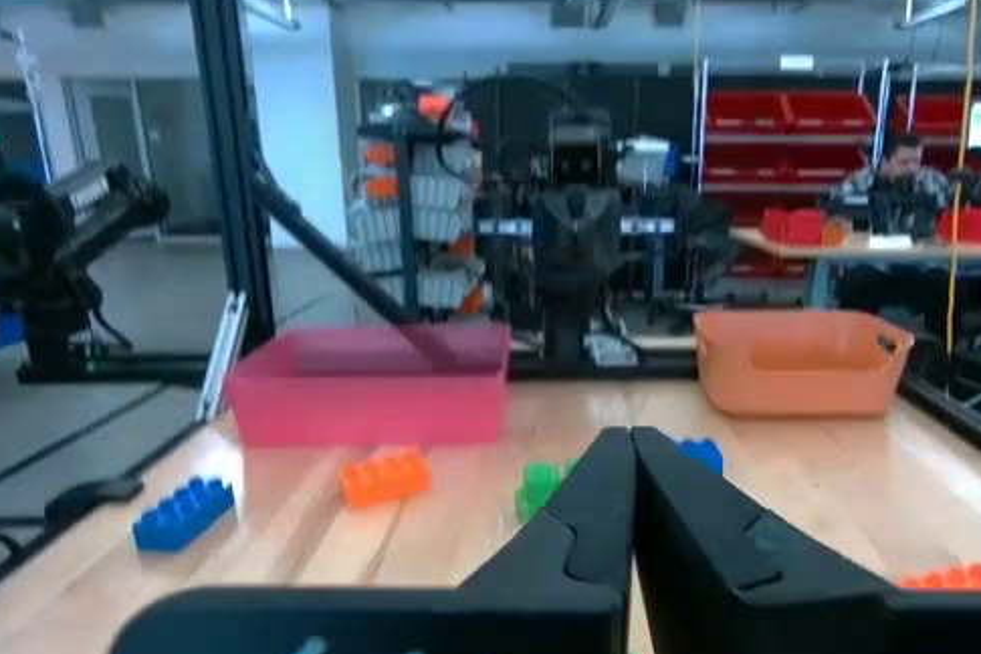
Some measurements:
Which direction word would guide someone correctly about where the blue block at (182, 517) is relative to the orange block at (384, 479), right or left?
left
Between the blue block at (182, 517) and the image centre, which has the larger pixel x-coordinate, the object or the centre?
the centre
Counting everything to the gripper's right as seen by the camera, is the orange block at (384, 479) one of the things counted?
no
